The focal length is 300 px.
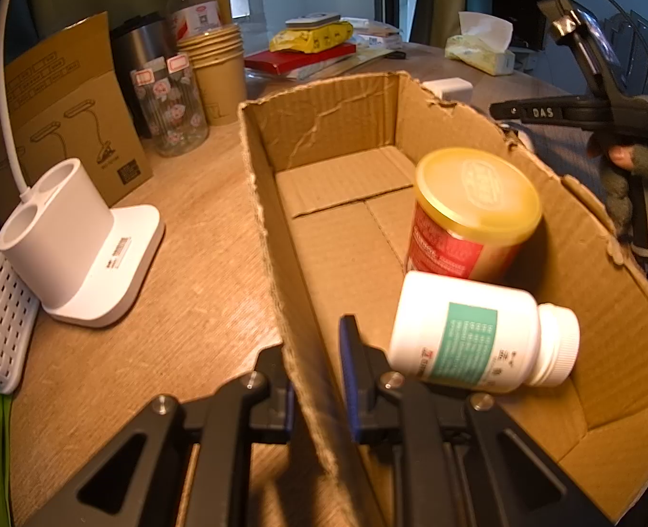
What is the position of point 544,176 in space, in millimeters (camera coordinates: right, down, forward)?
(101, -38, 101)

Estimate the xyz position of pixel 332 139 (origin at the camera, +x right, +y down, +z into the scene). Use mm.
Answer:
(6, -94, 208)

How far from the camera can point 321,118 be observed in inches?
7.61

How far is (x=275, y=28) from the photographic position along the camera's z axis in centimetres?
176.6

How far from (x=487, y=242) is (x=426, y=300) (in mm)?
30

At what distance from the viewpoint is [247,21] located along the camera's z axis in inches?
61.55

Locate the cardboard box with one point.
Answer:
[301,324]

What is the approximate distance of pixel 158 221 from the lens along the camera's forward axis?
7.09 inches

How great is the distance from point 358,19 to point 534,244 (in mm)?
577

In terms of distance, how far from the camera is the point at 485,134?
130mm

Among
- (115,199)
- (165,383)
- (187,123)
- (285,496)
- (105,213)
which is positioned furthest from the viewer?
(187,123)

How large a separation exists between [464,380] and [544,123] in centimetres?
18.6

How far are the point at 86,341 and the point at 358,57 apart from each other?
20.91 inches

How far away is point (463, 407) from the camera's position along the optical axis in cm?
7.0

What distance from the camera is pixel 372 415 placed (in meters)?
0.071

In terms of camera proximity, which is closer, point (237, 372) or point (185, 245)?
point (237, 372)

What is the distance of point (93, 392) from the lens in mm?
115
